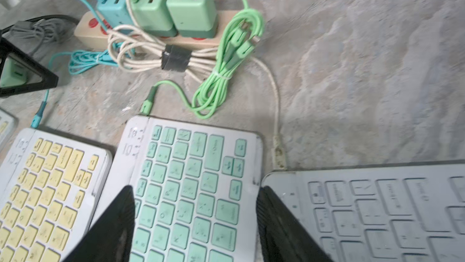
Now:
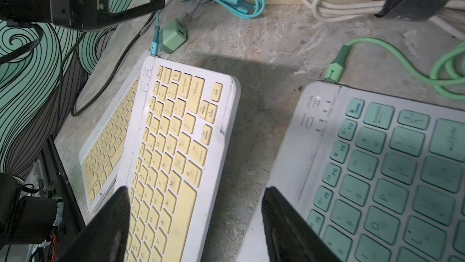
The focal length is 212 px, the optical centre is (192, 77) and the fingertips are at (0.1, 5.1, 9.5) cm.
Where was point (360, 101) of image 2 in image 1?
[159, 127]
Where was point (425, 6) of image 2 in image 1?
[180, 64]
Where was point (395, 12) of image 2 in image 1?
[168, 67]
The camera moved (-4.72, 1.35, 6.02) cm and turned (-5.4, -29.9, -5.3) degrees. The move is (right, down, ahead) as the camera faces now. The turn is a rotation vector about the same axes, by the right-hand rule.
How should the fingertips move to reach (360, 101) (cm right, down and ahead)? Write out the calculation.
Same point in image 1: (159, 127)
Lens distortion: small
Corrected for the turn = (159, 127) rotated by (5.4, 29.9, 5.3) degrees = (269, 110)
Disparity in x = 269 - 360 = -91 px
Pixels from centre = 269 - 192 = 77 px
Depth = (focal length × move right - pixels from centre × move ahead) / disparity = (212 × (-4.72) - 77 × 6.02) / (-91) = (-1000.64 - 463.54) / (-91) = -1464.18 / (-91) = 16.1 cm
Right of the camera ≈ 12.7 cm
Down from the camera ≈ 1.6 cm
From the fingertips = (right, down, depth) - fingertips = (12.7, 1.6, 16.1) - (0.1, 5.1, 9.5) = (12.6, -3.5, 6.6) cm
Between the fingers? no
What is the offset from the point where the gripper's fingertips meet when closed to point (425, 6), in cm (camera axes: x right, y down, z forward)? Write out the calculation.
Same point in image 1: (180, 64)
Lens distortion: small
Corrected for the turn = (180, 64) rotated by (5.4, 29.9, 5.3) degrees = (301, 45)
Disparity in x = 301 - 425 = -124 px
Pixels from centre = 301 - 192 = 109 px
Depth = (focal length × move right - pixels from centre × move ahead) / disparity = (212 × (-4.72) - 109 × 6.02) / (-124) = (-1000.64 - 656.18) / (-124) = -1656.82 / (-124) = 13.4 cm
Right of the camera ≈ 14.8 cm
Down from the camera ≈ -4.2 cm
From the fingertips = (right, down, depth) - fingertips = (14.8, -4.2, 13.4) - (0.1, 5.1, 9.5) = (14.7, -9.3, 3.9) cm
Between the fingers? no
